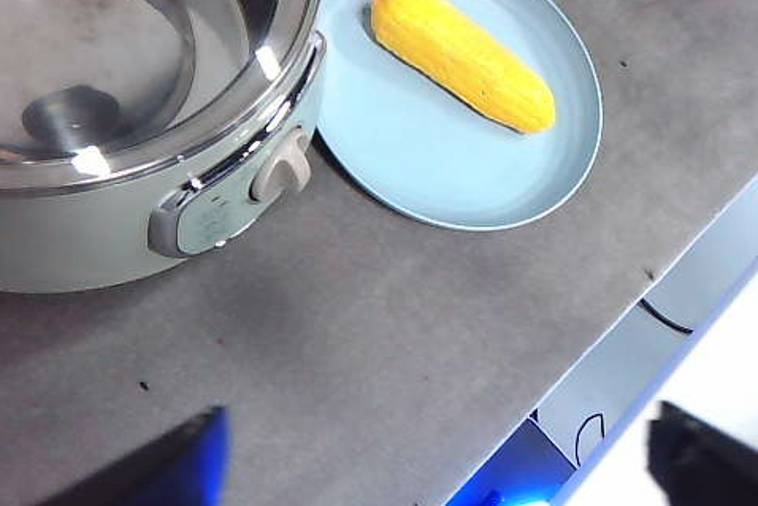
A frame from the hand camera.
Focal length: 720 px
[request] Answer with one object name: which is farther from the gripper's fingertips, the sage-green steamer or the corn?
[reply] the corn
[request] is the gripper's straight-ahead path within 3.5cm of the light-blue plate near (428, 162)?
[reply] yes
[request] Compared with the sage-green steamer, is the light-blue plate near (428, 162) closer to the camera or farther from it?
[reply] farther
